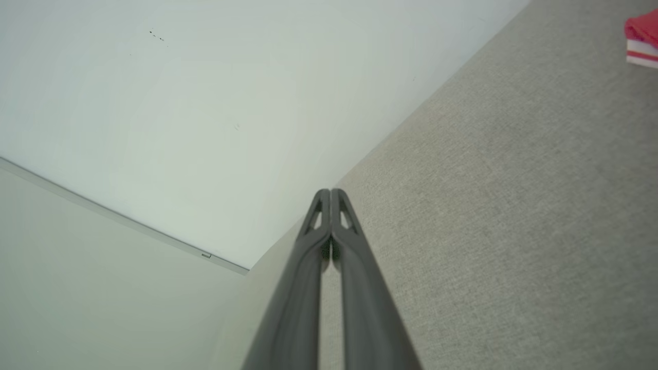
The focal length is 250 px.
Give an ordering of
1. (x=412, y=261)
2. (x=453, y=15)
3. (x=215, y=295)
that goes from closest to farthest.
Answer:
1. (x=412, y=261)
2. (x=453, y=15)
3. (x=215, y=295)

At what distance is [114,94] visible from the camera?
64.3 centimetres

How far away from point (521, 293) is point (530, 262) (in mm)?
22

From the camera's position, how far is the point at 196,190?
2.793 ft

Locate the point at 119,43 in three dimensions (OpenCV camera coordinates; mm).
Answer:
(-491, -325, 572)

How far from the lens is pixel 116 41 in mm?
569

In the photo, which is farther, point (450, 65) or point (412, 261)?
point (450, 65)

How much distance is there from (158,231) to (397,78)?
3.437 feet

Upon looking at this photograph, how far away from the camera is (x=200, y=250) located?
1064 mm

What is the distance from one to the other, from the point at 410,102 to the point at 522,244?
50.2 cm

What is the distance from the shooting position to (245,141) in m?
0.719

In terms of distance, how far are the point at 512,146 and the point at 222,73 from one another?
0.614 meters

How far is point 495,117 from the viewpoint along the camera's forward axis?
25.5cm

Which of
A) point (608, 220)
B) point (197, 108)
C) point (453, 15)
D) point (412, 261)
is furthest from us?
point (197, 108)

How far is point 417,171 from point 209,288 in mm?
1025

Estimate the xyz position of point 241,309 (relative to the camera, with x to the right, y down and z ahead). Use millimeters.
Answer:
(-204, 303, 592)

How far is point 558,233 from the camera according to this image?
16.1 centimetres

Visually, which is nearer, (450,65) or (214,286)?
(450,65)

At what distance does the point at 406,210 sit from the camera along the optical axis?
0.953ft

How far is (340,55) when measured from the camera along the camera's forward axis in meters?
0.562

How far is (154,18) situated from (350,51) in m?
0.435

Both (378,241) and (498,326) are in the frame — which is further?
(378,241)

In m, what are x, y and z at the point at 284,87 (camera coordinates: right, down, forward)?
(-0.105, -0.231, 0.615)
